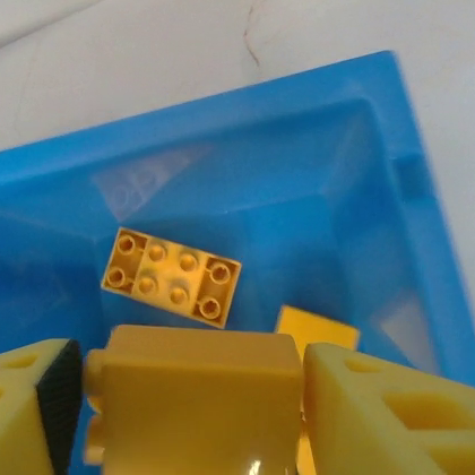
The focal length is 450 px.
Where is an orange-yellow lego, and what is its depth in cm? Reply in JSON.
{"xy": [192, 397], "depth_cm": 8.4}
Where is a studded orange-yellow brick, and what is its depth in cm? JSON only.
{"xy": [170, 277], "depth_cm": 21.1}
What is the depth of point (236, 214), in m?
0.229
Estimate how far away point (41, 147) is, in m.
0.140
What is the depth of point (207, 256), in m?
0.210
